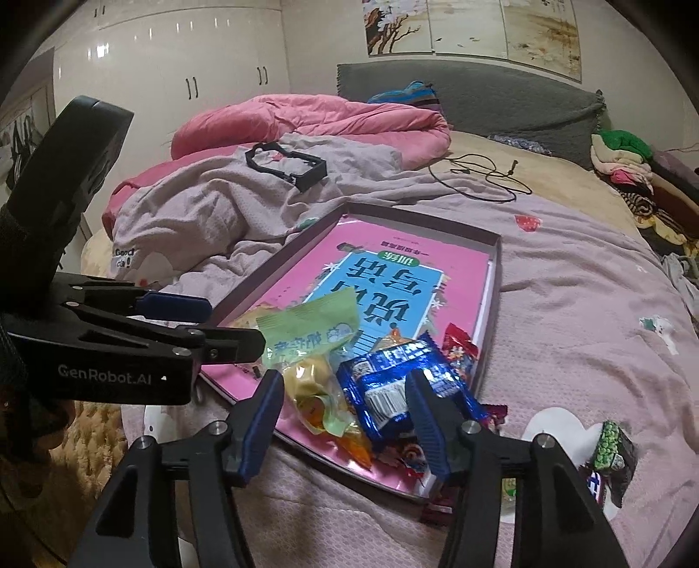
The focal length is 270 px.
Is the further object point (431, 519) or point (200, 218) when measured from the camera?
point (200, 218)

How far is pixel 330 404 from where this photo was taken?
0.15 meters

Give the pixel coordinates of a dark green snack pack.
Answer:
(612, 450)

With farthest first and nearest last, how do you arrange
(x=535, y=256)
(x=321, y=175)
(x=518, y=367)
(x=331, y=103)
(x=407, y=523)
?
(x=331, y=103) > (x=321, y=175) > (x=535, y=256) > (x=518, y=367) > (x=407, y=523)

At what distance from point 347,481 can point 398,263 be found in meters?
0.23

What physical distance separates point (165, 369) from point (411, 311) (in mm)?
212

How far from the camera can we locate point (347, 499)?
12.9cm

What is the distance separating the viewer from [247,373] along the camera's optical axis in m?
0.21

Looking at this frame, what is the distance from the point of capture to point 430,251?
0.32m

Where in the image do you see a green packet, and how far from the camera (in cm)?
[313,330], 18.3 cm

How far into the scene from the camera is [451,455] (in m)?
0.07

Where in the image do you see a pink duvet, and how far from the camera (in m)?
(315, 122), 0.760 m

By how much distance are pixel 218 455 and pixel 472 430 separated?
0.257ft

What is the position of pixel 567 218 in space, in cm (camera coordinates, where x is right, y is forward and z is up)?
(47.3, 40.5, 18.7)

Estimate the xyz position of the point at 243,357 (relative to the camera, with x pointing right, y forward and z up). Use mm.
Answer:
(-53, 129, -27)

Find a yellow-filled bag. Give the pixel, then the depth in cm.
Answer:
[313, 385], 14.8 cm

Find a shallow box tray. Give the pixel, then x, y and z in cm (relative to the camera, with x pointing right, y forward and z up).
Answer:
(418, 219), at (9.6, 33.7, 11.5)

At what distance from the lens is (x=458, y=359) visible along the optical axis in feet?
0.56

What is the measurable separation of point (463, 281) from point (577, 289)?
0.551ft

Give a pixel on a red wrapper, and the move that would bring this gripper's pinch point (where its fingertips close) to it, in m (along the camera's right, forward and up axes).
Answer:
(459,352), offset (0.077, 0.043, 0.004)

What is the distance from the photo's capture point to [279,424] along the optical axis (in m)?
0.18

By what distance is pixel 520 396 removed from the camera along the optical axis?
0.17 meters

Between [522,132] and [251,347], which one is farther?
[522,132]
